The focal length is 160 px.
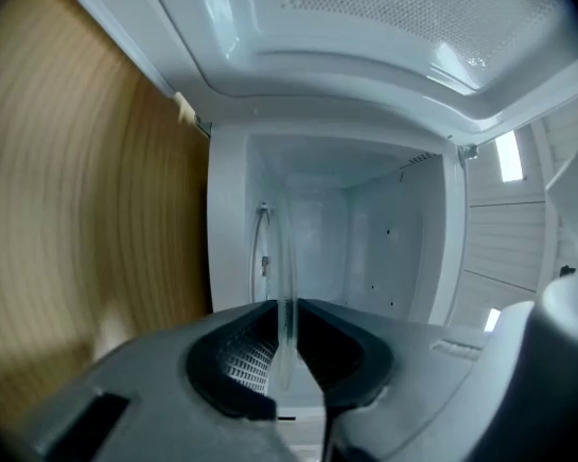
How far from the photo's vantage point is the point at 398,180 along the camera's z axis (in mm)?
157

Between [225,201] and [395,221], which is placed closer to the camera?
[225,201]

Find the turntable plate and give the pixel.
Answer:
[281, 272]

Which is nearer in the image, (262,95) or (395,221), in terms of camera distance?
(262,95)

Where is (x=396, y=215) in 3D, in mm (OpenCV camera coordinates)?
(124, -17, 167)

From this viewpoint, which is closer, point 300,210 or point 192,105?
point 192,105

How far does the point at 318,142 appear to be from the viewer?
0.11 metres

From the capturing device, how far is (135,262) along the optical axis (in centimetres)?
7.3

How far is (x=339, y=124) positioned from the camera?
0.307 ft

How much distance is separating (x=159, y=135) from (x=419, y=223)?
0.734 feet

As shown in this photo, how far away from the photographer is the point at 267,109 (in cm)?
8.5

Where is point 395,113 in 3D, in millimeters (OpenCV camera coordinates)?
(67, -72, 76)

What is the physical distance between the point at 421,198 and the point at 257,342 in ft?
0.57

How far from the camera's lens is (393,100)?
0.215ft

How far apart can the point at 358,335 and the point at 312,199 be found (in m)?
0.25

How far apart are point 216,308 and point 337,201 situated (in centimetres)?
26.1

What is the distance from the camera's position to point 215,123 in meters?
0.10

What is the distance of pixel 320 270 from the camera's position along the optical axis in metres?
0.30
